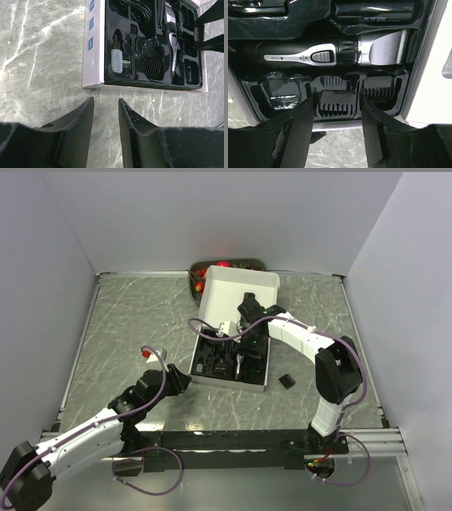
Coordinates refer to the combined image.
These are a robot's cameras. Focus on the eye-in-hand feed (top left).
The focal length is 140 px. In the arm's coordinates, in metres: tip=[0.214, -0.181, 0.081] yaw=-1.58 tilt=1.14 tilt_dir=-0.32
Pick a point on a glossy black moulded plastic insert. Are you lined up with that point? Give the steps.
Glossy black moulded plastic insert: at (140, 83)
Spot straight below the gripper: (81, 102)
Error right in the image ~ 0.065 m
Error up in the image ~ 0.028 m
Image right, in the arm's axes = (cos(yaw), sin(yaw)) = (cos(-1.58), sin(-1.58)) = (-0.009, -1.000)
Image up, in the arm's axes = (-sin(yaw), cos(yaw)) = (1.000, -0.009)
Move = error right * image right + error up * image up = 0.065 * (-0.009, -1.000) + 0.028 * (1.000, -0.009) = (0.027, -0.065) m
Target = tip + move = (0.214, -0.181) + (0.027, -0.065) = (0.241, -0.246) m
Distance to move = sqrt(0.027**2 + (-0.065)**2) = 0.070 m
Lined up (within 0.02 m)? 0.070 >= 0.02, so no
